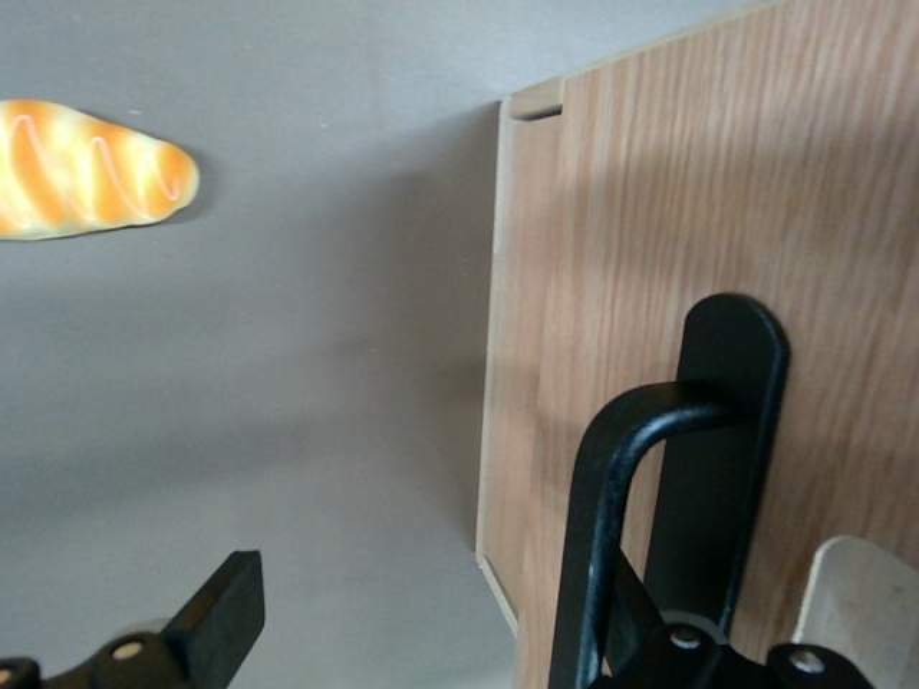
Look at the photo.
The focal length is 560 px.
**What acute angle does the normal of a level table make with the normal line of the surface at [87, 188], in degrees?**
12

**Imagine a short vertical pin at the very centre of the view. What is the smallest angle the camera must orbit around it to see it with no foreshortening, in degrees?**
66

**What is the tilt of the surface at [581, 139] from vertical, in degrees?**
1

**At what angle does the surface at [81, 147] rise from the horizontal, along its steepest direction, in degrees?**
19

